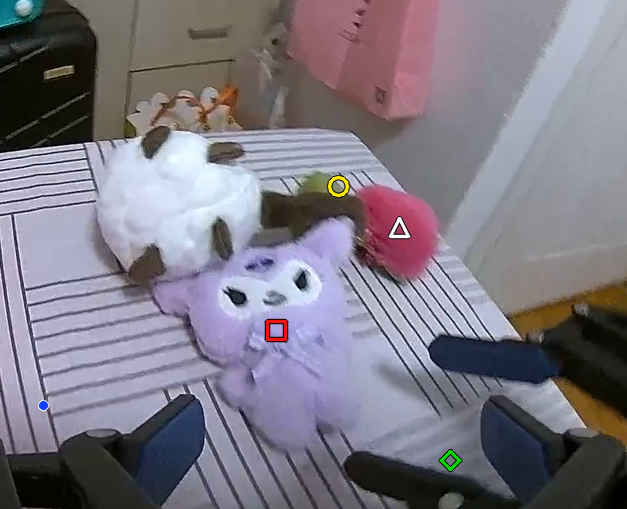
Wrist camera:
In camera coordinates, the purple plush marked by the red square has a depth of 9.3 in.
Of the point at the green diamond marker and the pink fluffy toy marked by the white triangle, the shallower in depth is the point at the green diamond marker.
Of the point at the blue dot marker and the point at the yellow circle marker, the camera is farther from the point at the yellow circle marker.
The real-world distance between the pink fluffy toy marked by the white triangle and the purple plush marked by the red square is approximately 4.6 in.
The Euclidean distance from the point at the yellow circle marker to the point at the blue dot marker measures 7.5 in.
